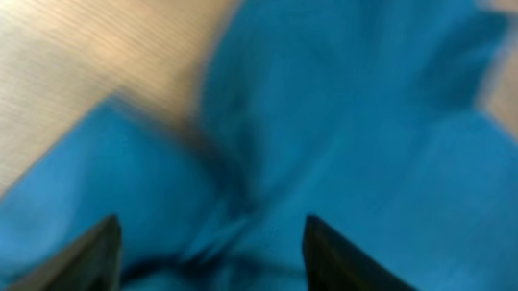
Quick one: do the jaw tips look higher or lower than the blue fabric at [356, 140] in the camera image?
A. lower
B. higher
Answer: A
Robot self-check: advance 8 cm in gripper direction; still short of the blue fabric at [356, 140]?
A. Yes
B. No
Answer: A
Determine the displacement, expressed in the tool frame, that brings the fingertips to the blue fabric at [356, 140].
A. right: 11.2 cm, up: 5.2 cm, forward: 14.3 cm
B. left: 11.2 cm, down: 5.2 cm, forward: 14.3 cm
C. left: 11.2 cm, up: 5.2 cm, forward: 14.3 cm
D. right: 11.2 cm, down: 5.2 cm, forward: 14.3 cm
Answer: D
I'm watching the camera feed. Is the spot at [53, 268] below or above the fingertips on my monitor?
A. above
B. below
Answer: B
